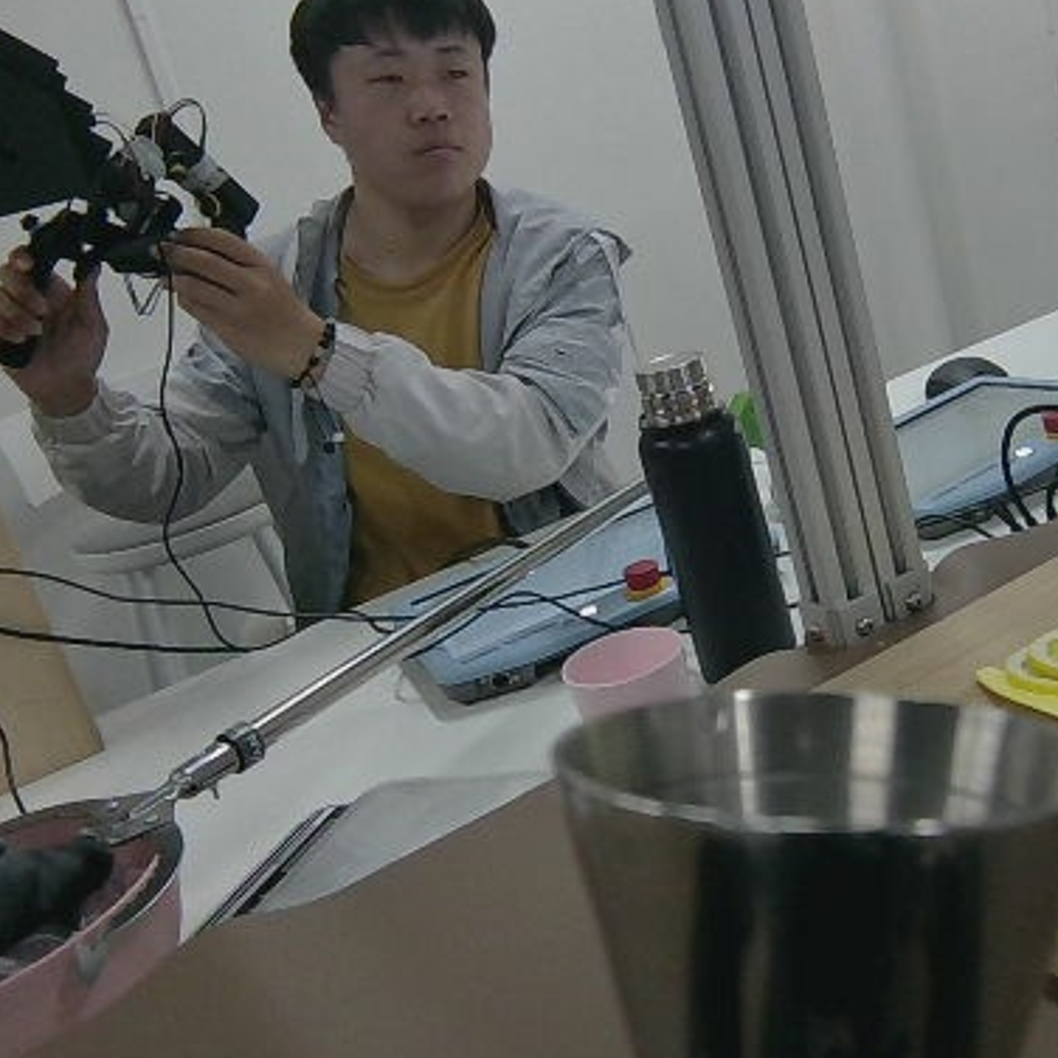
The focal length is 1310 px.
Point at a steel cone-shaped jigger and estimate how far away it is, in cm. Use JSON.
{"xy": [828, 876], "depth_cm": 15.4}
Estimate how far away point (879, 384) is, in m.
0.648
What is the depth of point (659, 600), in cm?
98.8
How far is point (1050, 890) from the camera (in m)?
0.175
